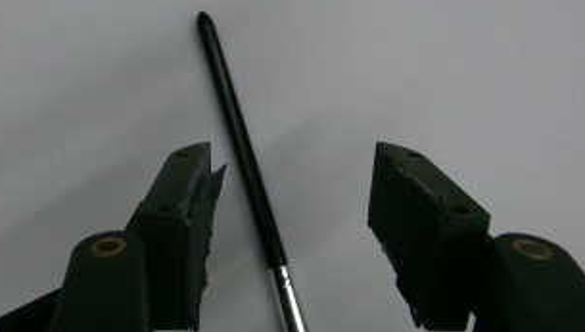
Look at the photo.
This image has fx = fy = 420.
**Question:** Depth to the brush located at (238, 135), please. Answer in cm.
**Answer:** 15.7 centimeters.

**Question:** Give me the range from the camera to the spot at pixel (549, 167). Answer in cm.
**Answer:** 17.5 centimeters.

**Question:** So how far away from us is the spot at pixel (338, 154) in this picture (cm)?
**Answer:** 16.3 centimeters.

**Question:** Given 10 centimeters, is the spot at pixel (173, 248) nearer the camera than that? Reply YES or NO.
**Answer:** YES.

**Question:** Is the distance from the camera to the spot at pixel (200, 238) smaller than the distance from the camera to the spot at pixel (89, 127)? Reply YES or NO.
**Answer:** YES.

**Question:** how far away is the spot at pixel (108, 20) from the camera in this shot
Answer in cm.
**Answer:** 16.1 centimeters.

